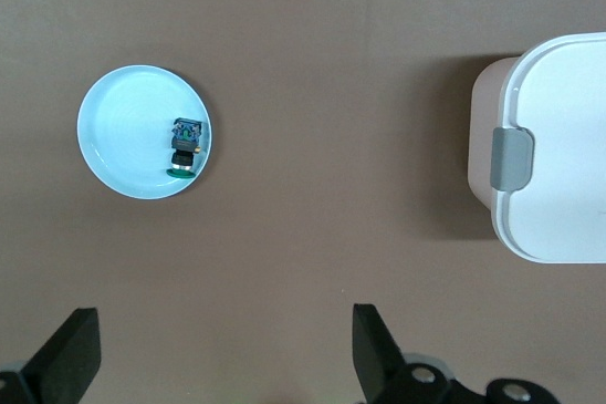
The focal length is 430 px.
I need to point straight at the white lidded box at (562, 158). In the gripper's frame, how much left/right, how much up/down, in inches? right: 12.9 in, up: 1.2 in
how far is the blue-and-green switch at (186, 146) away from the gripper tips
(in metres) about 0.420 m
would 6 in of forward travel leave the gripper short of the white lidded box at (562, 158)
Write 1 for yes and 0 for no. 1
